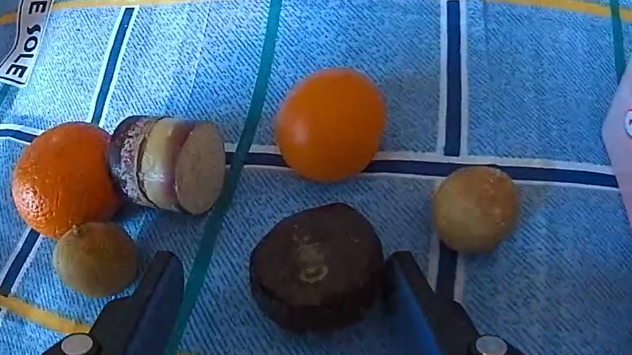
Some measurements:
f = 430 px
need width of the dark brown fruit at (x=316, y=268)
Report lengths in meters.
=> 0.036 m
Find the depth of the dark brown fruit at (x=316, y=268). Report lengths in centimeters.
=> 10.7 cm
